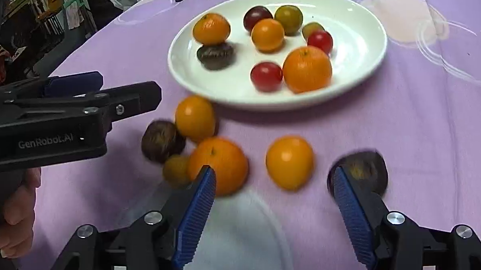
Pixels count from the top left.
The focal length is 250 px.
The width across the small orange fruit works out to 35 millimeters.
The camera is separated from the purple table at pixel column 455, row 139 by 182 millimeters.
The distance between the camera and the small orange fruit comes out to 167 millimeters.
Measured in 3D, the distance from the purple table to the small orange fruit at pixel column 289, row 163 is 157 millimeters.
